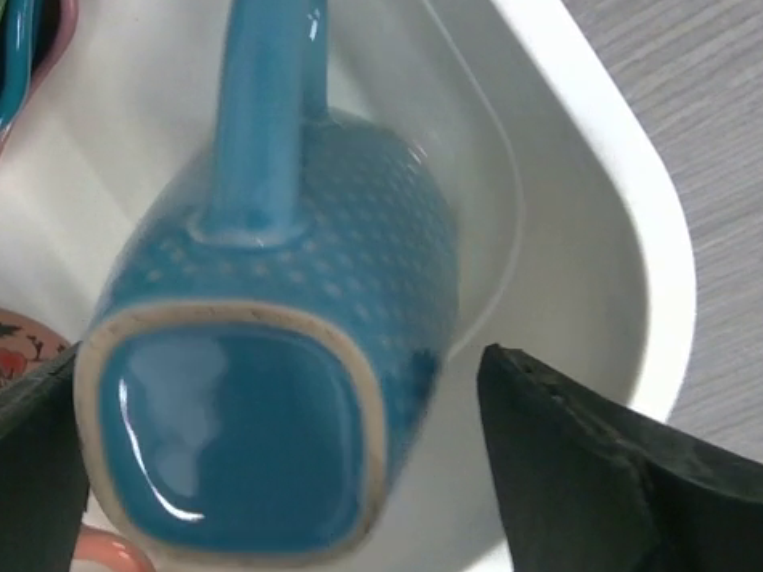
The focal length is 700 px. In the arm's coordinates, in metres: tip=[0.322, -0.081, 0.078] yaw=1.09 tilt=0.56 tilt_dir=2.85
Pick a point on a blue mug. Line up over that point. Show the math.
Blue mug: at (269, 341)
Where the gripper would land: (302, 356)
Gap right in the image ≈ 0.001 m
Gap up in the image ≈ 0.023 m
Image right, in the arm's axes = (cos(yaw), sin(yaw)) = (cos(1.09), sin(1.09)) = (0.462, 0.887)
Image up, in the arm's axes = (-sin(yaw), cos(yaw)) = (-0.887, 0.462)
Move = gap right × image right + gap up × image up = 0.001 × (0.462, 0.887) + 0.023 × (-0.887, 0.462) = (-0.020, 0.012) m
New position = tip + move = (0.322, -0.081) + (-0.020, 0.012) = (0.302, -0.069) m
Length of the move = √((-0.020)² + 0.012²) = 0.023 m
Lined up to begin with (within 0.02 m)? 0.023 ≥ 0.02, so no
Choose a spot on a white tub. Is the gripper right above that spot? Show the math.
White tub: at (466, 65)
Where the gripper would land: (302, 356)
Gap right in the image ≈ 0.036 m
Gap up in the image ≈ 0.058 m
Image right, in the arm's axes = (cos(yaw), sin(yaw)) = (cos(1.09), sin(1.09)) = (0.462, 0.887)
Image up, in the arm's axes = (-sin(yaw), cos(yaw)) = (-0.887, 0.462)
Move = gap right × image right + gap up × image up = 0.036 × (0.462, 0.887) + 0.058 × (-0.887, 0.462) = (-0.035, 0.059) m
New position = tip + move = (0.322, -0.081) + (-0.035, 0.059) = (0.287, -0.022) m
Length of the move = √((-0.035)² + 0.059²) = 0.069 m
Lined up (within 0.02 m)? 0.069 ≥ 0.02, so no
